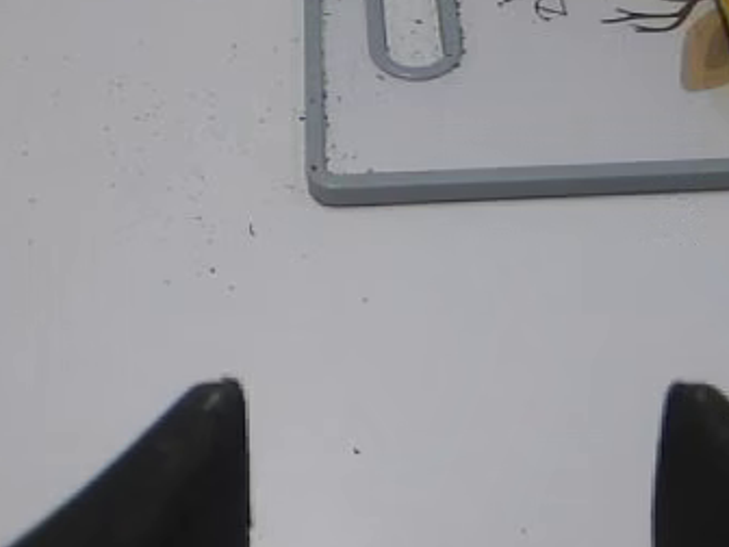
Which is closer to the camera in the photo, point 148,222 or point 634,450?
point 634,450

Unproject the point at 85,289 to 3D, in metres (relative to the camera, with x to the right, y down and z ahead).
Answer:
(-0.100, 0.005, 0.396)

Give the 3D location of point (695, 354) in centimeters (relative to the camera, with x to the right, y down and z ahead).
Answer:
(11.6, 2.8, 37.0)

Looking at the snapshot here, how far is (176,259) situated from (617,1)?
0.225 metres

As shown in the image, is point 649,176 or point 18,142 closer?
point 649,176

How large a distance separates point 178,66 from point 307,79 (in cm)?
5.7

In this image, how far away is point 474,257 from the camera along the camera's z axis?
39.6cm

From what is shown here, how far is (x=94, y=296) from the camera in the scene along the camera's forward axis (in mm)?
394

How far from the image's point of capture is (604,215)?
15.92 inches

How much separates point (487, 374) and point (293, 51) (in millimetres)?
176

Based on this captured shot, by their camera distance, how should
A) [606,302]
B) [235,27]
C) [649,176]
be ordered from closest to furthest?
[606,302], [649,176], [235,27]

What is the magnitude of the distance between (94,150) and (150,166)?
2.5cm

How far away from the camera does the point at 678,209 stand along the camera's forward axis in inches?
15.94

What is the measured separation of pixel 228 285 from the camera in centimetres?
39.4

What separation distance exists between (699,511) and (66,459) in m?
0.290

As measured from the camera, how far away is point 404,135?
0.426m

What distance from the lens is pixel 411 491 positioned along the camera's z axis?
0.348 m

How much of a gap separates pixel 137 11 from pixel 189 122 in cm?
7.3

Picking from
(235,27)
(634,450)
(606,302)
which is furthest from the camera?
(235,27)

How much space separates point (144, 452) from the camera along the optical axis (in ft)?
0.335

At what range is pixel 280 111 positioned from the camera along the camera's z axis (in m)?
0.440

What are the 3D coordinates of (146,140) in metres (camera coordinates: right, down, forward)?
(-0.088, -0.054, 0.435)

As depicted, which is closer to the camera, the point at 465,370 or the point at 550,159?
the point at 465,370
